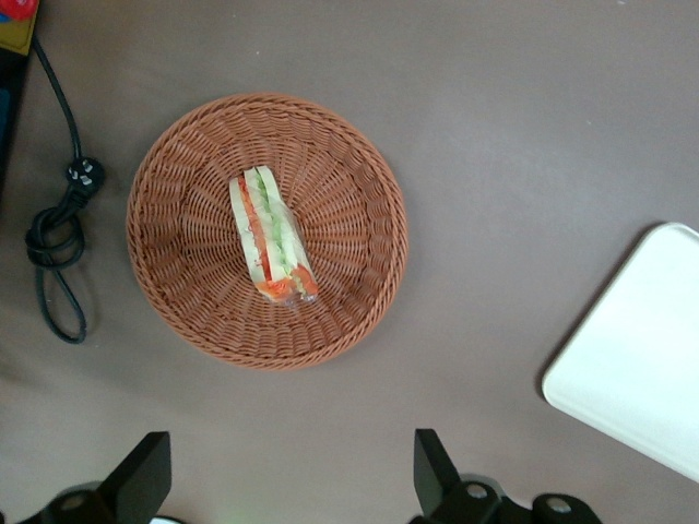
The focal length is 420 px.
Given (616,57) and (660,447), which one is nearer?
(616,57)

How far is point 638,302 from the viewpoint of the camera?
1.693 feet

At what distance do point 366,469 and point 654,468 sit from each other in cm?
39.3

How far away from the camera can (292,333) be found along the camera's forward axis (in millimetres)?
499

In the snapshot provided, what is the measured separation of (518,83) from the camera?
458mm

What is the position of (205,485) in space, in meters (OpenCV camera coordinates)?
(-0.202, 0.300, 0.580)

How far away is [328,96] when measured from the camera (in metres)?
0.46

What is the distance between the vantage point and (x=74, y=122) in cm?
46.3

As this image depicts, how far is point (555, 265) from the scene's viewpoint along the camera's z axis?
507 millimetres

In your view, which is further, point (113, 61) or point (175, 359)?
point (175, 359)

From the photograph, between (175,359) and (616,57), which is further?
(175,359)

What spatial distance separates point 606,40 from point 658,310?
0.32 meters

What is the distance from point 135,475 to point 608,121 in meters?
0.54

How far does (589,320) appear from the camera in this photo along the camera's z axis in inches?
20.48

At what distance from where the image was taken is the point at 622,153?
0.48 meters

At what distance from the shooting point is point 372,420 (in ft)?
1.83

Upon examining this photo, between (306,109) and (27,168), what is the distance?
1.087ft

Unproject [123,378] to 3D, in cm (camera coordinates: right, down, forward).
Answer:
(-29.3, 14.2, 54.0)

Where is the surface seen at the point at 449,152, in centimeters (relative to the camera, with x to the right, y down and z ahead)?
(10.9, -12.9, 47.5)

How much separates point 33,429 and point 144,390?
16.4 cm

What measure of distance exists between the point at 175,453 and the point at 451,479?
0.56 metres
